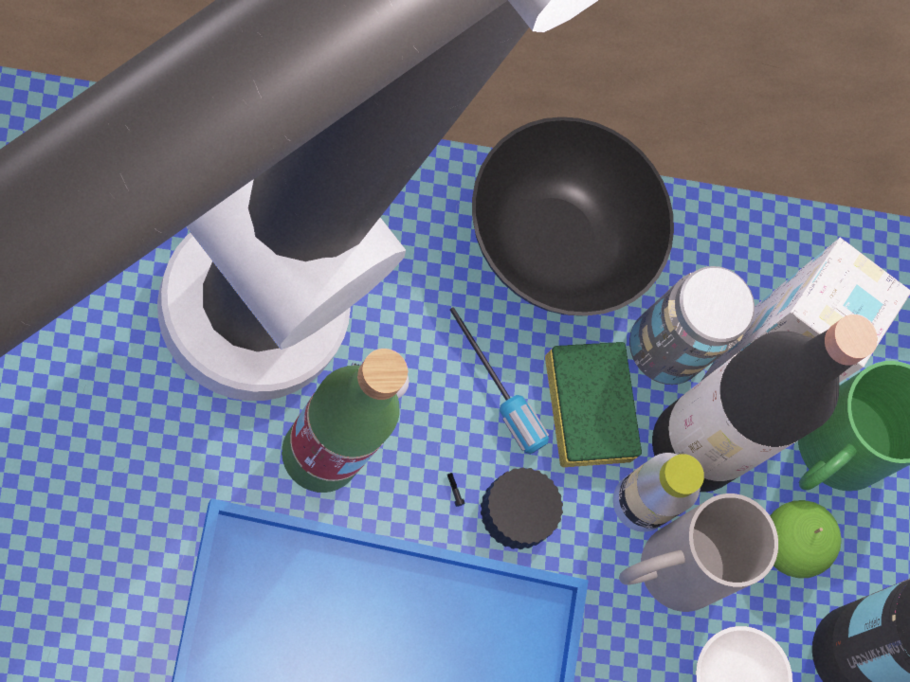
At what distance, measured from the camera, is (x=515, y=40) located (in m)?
1.162

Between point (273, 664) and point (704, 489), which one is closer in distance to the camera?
point (273, 664)

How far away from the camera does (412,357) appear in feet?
5.383

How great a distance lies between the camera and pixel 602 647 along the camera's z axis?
1611 mm

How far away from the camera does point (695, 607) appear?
161.8 cm

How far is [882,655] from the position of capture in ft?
5.055

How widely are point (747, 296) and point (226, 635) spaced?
0.457 metres

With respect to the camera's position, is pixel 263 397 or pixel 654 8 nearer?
pixel 263 397

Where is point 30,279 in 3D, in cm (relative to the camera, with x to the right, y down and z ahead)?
(-19.9, -2.9, 100.3)

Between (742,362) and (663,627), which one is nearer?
(742,362)

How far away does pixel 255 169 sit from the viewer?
1.039 metres

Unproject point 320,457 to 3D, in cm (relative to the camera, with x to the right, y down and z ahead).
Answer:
(-9.5, 8.3, 150.8)

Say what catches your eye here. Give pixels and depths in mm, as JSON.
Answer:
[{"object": "sponge", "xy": [592, 404], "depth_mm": 1637}]

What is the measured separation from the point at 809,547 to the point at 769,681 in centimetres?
10.8

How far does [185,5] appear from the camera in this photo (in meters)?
1.890

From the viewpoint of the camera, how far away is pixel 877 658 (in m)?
1.549

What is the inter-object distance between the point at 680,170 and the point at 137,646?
34.34 inches

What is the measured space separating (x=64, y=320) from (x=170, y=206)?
1.922 ft
